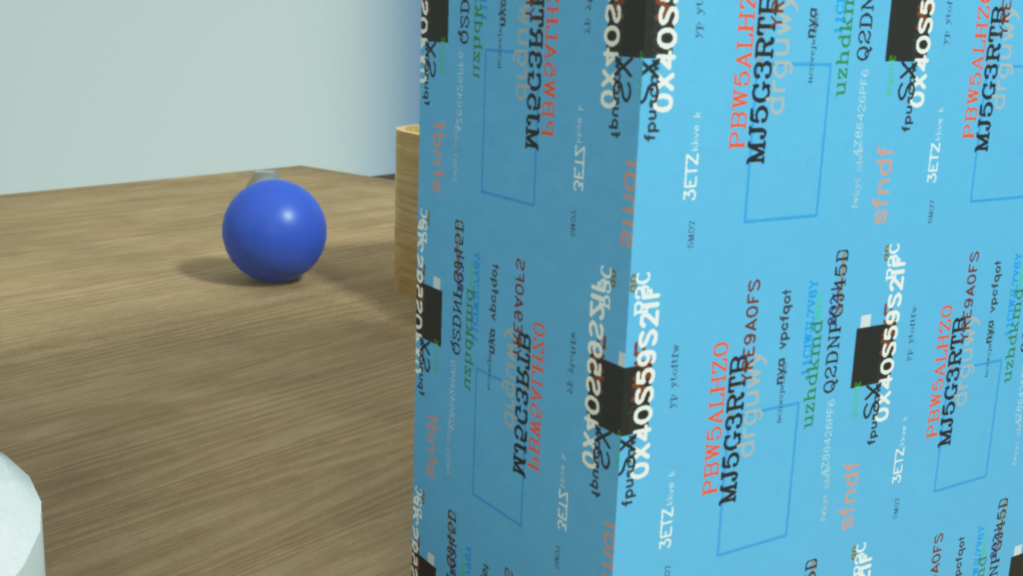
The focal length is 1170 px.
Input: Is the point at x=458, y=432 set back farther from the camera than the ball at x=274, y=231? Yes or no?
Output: no
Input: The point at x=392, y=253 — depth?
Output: 559 mm
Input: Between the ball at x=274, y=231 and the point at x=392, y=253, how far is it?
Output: 99 mm
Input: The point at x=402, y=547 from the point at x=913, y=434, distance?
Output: 109 mm
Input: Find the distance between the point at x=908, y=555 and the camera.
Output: 214 mm
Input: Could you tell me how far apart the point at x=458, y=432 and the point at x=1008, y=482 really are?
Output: 108 mm
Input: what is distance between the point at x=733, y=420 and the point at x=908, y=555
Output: 58 mm
